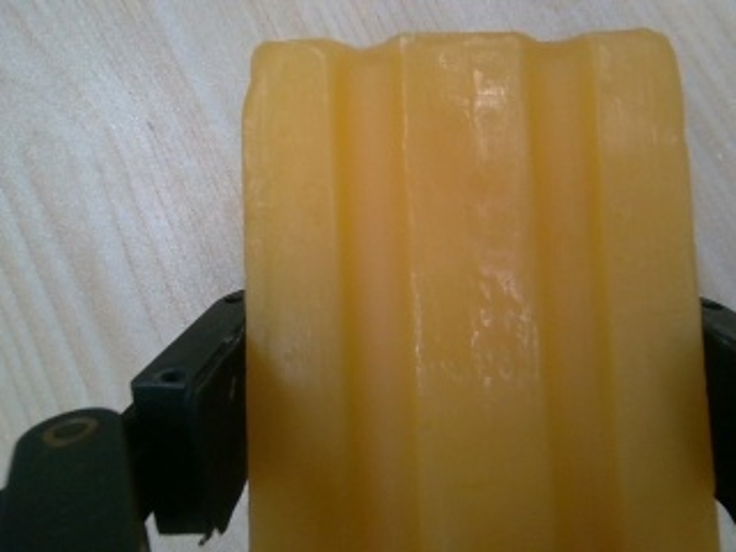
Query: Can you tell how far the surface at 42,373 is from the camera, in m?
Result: 0.112m
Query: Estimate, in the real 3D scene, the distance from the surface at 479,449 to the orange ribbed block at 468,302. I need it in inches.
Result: 0.8in
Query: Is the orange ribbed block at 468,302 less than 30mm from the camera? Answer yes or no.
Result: no
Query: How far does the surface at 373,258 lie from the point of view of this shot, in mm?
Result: 71mm
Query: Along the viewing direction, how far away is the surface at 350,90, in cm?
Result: 8.5cm
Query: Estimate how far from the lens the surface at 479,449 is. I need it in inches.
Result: 2.6in
